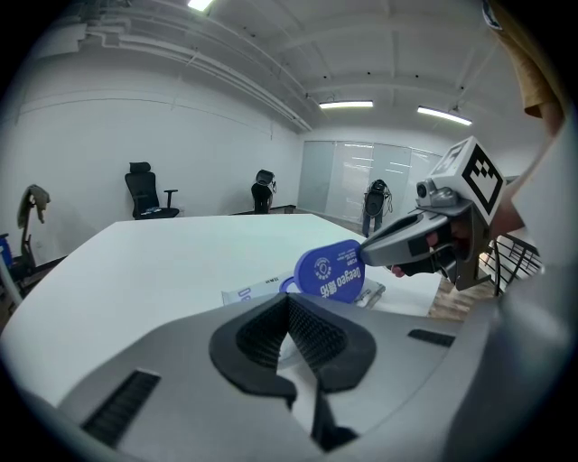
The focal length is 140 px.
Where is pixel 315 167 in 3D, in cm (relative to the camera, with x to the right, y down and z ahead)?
(90.1, -191.9, 402.0)

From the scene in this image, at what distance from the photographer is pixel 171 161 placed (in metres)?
1.574

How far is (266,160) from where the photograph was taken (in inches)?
127.49

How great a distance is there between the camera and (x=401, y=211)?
2.962m

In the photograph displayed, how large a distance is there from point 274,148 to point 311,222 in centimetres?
349.7

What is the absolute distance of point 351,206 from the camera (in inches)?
145.33

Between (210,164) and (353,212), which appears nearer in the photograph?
(210,164)

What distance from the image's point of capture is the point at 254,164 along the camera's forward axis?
2.973 m

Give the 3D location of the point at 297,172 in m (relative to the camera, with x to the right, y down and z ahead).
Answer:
(0.365, -1.911, 4.473)

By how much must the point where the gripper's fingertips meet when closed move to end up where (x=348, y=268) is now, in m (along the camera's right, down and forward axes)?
(0.055, -0.012, 0.020)

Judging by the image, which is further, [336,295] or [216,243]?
[216,243]

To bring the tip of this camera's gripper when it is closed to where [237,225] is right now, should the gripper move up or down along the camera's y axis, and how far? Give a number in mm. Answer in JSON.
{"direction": "up", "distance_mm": 64}

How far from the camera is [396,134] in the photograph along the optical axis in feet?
8.430

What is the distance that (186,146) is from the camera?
169.3 centimetres

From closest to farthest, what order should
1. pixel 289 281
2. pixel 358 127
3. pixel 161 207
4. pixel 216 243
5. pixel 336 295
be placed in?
pixel 336 295 → pixel 289 281 → pixel 216 243 → pixel 161 207 → pixel 358 127

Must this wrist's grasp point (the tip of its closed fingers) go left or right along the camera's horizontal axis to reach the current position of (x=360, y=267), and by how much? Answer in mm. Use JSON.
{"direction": "right", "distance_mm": 75}

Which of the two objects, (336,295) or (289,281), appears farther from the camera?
(289,281)

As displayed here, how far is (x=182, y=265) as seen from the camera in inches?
8.04

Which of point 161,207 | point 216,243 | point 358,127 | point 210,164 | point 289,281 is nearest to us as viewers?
point 289,281

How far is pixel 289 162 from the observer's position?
13.124 feet

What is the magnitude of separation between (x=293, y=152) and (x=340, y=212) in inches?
95.58

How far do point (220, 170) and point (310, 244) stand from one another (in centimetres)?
265.8

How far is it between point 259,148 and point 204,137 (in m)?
1.366

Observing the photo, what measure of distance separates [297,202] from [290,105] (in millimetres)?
3000

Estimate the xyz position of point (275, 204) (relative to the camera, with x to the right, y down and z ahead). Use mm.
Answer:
(-331, -721, 4037)

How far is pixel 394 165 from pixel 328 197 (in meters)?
2.058

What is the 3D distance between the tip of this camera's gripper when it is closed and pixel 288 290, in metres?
0.052
